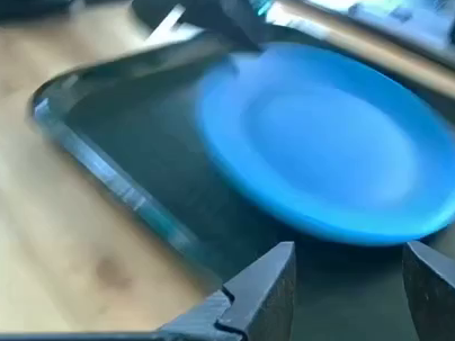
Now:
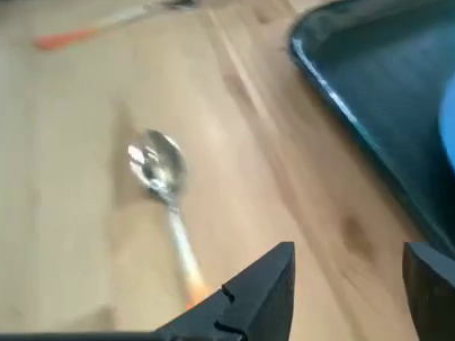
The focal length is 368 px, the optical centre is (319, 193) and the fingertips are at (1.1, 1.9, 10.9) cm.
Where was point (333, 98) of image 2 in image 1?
[88, 154]
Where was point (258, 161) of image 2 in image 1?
out of view
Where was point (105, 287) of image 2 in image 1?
out of view
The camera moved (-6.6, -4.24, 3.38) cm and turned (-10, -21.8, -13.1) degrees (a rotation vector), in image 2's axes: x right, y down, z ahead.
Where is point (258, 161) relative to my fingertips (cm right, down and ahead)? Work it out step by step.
Match in image 1: out of view, so can't triangulate
Depth ≈ 28.5 cm
Right of the camera = (x − centre x) × depth / focal length = (258 − 319) × 28.5 / 368 = -4.7 cm
Down from the camera = (y − centre y) × depth / focal length = (161 − 193) × 28.5 / 368 = -2.5 cm
From the fingertips = (right, down, depth) − fingertips = (-4.7, -2.5, 28.5) − (1.1, 1.9, 10.9) = (-5.8, -4.4, 17.6) cm
Would the fingertips close on that exact spot? no
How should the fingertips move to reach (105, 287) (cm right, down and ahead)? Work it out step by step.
Match in image 1: out of view, so can't triangulate
Depth ≈ 23.2 cm
Right of the camera ≈ -13.7 cm
Down from the camera ≈ 6.0 cm
From the fingertips = (right, down, depth) − fingertips = (-13.7, 6.0, 23.2) − (1.1, 1.9, 10.9) = (-14.8, 4.1, 12.3) cm
Would the fingertips close on that exact spot? no
